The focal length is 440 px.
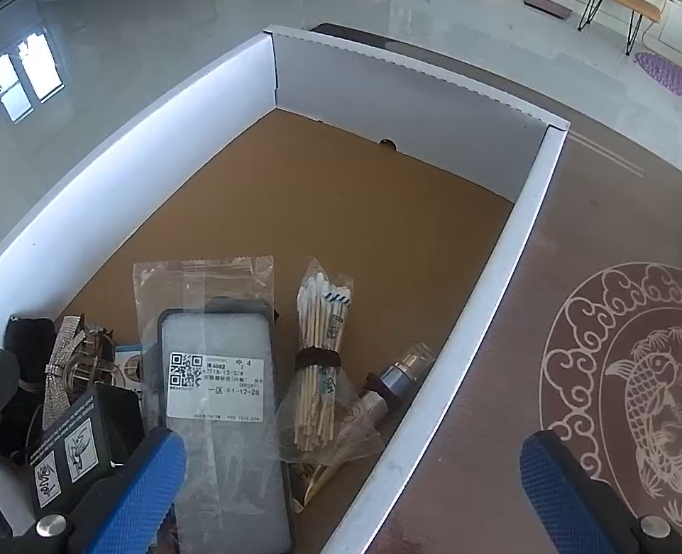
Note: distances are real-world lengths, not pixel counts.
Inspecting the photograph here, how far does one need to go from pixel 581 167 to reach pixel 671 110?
1.772 meters

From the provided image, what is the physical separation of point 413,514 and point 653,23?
279.6 centimetres

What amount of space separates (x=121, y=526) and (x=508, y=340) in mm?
283

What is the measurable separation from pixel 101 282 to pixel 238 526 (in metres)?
0.239

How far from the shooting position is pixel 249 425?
0.247m

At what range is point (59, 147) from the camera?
1.445 metres

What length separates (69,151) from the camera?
1424 millimetres

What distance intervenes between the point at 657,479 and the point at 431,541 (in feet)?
0.588

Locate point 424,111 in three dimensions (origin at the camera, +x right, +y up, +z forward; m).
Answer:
(0.071, 0.145, 0.358)

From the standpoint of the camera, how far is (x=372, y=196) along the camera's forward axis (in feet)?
1.212

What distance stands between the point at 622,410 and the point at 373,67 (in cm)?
34.5

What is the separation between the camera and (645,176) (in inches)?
16.17

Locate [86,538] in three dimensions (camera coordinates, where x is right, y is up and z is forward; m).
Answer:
(-0.048, -0.047, 0.060)

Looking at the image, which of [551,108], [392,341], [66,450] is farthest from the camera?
[551,108]

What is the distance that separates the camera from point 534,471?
94 mm

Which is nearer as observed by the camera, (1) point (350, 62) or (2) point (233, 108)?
(1) point (350, 62)

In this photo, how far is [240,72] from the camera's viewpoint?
0.388m

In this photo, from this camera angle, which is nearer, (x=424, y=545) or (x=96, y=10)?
(x=424, y=545)

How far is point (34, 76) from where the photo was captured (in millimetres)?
1867

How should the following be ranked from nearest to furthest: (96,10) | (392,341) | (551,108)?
(392,341)
(551,108)
(96,10)

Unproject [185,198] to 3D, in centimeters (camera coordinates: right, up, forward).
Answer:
(-14.0, 7.3, 37.5)

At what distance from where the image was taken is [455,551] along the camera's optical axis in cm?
21.8

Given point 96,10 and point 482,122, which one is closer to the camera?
point 482,122
